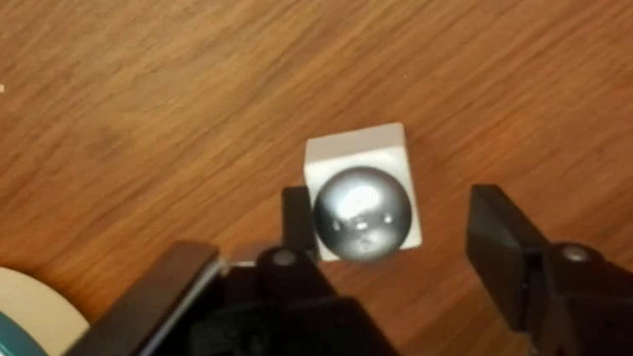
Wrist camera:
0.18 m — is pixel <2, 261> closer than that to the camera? No
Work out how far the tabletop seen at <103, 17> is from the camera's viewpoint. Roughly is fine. Approx. 0.24 m
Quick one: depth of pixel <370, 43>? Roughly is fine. Approx. 0.24 m
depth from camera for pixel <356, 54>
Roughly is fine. Approx. 0.24 m
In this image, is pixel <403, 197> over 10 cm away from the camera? Yes
